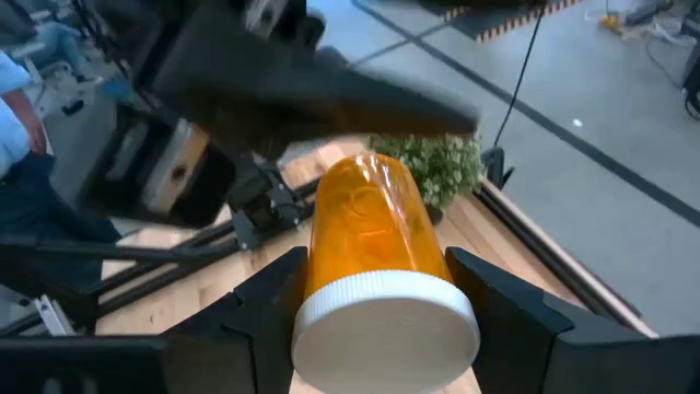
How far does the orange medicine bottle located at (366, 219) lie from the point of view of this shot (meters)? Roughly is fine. 0.10 m
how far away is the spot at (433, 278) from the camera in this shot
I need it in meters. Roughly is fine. 0.08 m
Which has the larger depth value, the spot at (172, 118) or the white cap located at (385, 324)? the spot at (172, 118)
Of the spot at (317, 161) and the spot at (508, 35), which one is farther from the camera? the spot at (508, 35)
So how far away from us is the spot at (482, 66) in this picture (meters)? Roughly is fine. 2.39 m
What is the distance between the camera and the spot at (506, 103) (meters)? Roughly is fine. 2.08 m
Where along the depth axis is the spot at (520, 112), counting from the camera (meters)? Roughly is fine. 2.01 m
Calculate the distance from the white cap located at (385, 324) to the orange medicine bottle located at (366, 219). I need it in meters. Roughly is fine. 0.03 m
